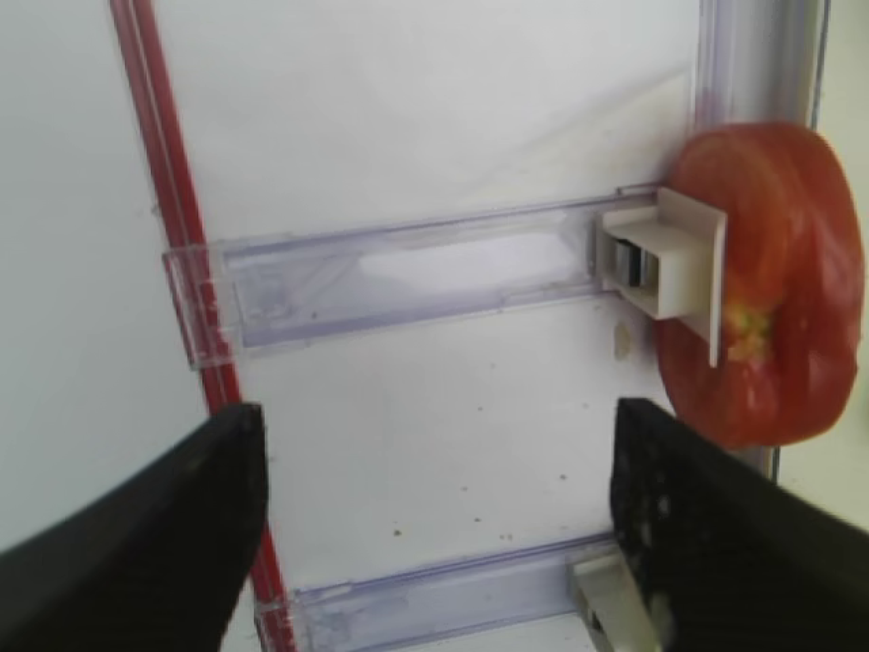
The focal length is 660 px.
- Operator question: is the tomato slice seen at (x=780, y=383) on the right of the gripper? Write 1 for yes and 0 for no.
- 1
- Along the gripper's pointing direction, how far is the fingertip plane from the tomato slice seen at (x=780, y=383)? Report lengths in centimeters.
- About 5.4 cm.
